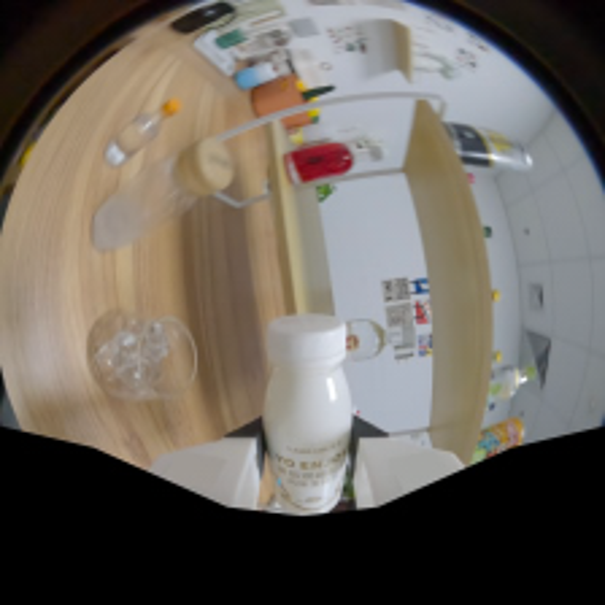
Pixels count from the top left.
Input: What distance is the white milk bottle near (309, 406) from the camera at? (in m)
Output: 0.091 m
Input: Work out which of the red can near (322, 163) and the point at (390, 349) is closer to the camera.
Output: The red can near (322, 163)
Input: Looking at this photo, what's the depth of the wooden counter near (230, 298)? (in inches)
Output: 15.1 in
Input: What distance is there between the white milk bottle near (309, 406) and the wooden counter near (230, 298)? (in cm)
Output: 32.1 cm
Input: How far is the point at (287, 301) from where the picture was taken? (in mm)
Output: 198 mm
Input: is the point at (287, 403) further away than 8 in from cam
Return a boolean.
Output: False
